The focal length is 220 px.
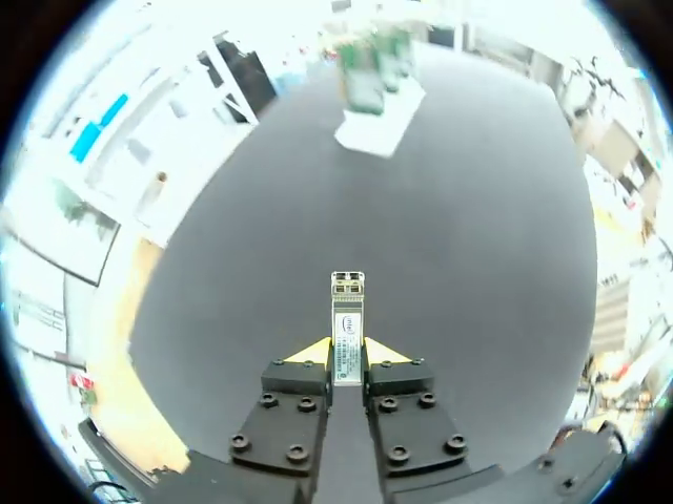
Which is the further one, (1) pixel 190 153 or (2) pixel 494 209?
(1) pixel 190 153

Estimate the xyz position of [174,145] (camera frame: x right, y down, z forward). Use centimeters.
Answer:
(-136.5, -88.1, 117.6)

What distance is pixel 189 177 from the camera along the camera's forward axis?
127.9 centimetres

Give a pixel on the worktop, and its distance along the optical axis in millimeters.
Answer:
(473,264), 211 millimeters

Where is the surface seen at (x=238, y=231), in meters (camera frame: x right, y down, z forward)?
(-0.148, -0.035, 0.275)

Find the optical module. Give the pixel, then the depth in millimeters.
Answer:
[347,316], 103 millimeters

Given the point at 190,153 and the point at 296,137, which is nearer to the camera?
the point at 296,137

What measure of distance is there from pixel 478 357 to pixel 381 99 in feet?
1.062

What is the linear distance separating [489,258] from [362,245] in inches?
5.72

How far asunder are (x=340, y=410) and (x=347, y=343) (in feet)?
0.427

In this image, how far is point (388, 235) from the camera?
238mm

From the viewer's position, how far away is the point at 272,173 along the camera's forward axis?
30.3 cm

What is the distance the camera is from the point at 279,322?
221 millimetres

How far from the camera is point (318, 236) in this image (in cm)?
25.2

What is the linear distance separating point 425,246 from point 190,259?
32.4cm

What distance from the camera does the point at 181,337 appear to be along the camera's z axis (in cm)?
23.0

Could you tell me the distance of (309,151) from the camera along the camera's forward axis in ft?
1.011

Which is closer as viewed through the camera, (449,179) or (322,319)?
(322,319)

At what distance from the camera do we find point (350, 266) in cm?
23.3
